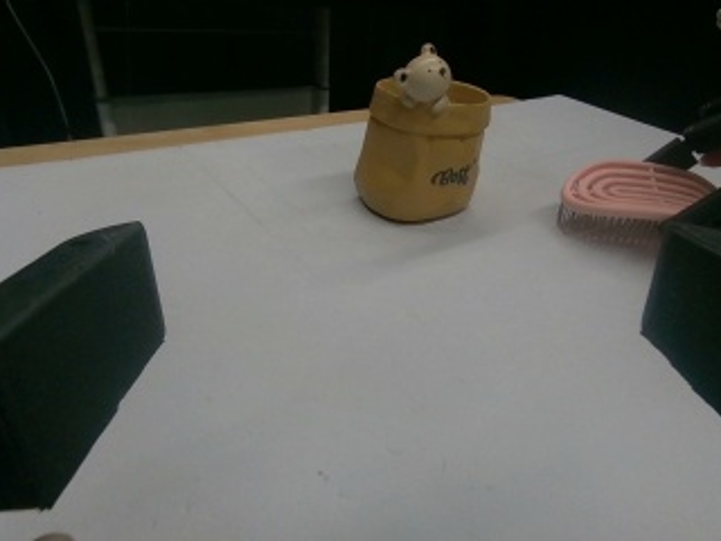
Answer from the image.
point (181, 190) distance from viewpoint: 34.0 cm.
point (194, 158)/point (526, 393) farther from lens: Point (194, 158).
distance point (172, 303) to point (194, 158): 18.9 cm.
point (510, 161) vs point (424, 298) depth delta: 18.8 cm.
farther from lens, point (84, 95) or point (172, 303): Point (84, 95).
